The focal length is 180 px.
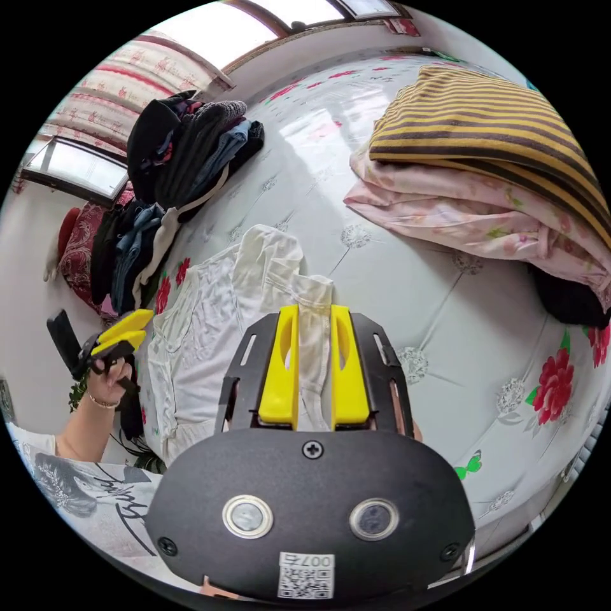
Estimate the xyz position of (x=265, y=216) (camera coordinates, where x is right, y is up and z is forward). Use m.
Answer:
(-0.068, 0.159, 0.266)

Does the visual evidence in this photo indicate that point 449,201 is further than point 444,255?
No

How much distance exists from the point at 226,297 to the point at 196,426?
0.256 metres

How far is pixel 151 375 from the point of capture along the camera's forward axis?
1.265 ft

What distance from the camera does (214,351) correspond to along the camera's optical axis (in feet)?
0.850

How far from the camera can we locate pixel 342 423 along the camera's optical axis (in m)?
0.058

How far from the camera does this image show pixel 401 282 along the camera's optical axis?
0.500 ft

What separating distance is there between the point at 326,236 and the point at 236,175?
0.392 meters

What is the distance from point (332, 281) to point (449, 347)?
0.127 meters

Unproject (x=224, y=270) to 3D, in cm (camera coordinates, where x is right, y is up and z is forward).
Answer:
(-14.1, 7.2, 28.3)

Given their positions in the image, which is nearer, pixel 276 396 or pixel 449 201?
pixel 276 396

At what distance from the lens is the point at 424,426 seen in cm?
11.7

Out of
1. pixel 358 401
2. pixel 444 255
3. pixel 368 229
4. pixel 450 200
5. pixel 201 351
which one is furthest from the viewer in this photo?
pixel 201 351

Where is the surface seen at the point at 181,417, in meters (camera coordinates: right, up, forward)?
(-0.278, -0.231, 0.295)

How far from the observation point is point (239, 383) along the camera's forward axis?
7.1 cm

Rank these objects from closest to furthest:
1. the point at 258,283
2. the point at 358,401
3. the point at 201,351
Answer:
the point at 358,401 → the point at 258,283 → the point at 201,351

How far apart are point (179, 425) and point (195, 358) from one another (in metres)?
0.191

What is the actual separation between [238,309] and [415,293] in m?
0.219

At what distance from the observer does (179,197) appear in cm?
39.7

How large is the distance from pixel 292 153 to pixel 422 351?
16.12 inches

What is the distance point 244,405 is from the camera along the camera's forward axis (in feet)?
0.204

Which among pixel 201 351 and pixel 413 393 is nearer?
pixel 413 393

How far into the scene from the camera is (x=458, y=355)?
0.384 ft
